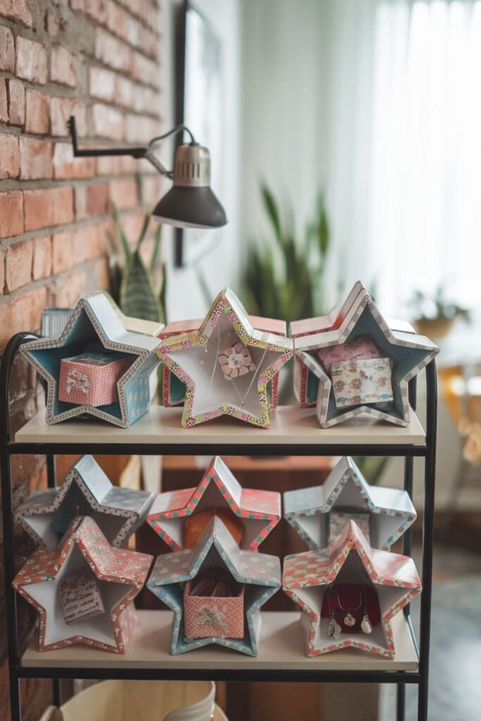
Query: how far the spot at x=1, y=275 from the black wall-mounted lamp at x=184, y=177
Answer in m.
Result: 0.40
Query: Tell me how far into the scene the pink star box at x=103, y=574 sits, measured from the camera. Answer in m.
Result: 1.87
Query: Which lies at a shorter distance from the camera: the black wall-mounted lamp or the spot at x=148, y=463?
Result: black wall-mounted lamp
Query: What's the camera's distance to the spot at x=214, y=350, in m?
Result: 1.84
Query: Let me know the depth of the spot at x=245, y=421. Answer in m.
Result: 1.82
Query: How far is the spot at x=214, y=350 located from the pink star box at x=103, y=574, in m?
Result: 0.40
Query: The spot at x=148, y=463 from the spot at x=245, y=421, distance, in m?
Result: 0.69
